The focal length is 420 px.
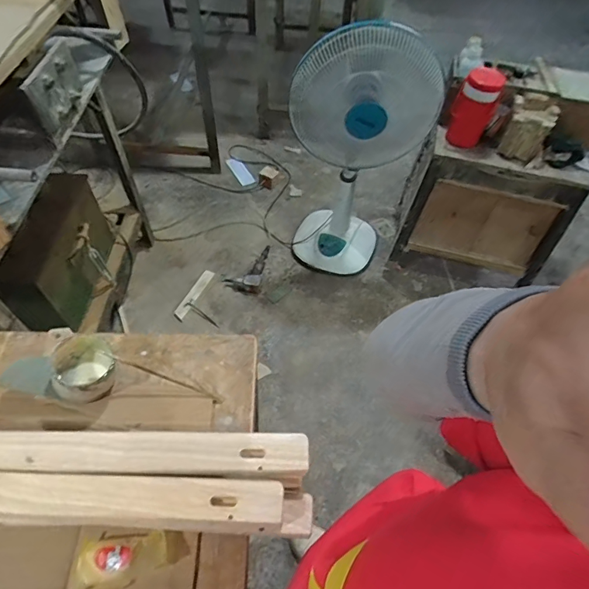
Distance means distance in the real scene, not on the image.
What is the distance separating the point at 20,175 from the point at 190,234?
1.219 metres

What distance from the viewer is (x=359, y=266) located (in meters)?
1.825

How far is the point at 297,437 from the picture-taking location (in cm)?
49.4

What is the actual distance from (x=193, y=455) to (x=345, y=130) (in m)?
1.085

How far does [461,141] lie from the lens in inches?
61.57

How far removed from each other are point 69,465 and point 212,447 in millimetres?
157

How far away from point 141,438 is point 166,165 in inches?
77.10

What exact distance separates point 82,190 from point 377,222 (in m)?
1.293

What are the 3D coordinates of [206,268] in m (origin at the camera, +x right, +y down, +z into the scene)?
(-0.377, -0.111, 1.798)

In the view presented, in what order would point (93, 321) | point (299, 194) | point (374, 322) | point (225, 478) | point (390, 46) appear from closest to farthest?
point (225, 478) → point (390, 46) → point (93, 321) → point (374, 322) → point (299, 194)

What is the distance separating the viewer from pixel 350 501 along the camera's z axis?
130.1cm

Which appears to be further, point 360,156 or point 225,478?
point 360,156

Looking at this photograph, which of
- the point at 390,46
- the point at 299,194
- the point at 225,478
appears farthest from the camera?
the point at 299,194

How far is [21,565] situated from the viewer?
19.49 inches

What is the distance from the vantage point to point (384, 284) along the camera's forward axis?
6.006ft

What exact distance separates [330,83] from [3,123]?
0.874 m

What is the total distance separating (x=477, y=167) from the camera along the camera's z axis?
1.412m

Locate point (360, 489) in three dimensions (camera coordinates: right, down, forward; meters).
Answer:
(0.208, 0.617, 1.329)

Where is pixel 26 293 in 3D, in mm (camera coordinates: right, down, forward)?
(-732, -2, 1144)

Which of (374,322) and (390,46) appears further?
(374,322)

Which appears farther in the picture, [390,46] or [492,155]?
[492,155]

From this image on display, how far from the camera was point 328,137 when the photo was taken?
4.725 ft

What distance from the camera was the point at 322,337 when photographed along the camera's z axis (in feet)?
5.405
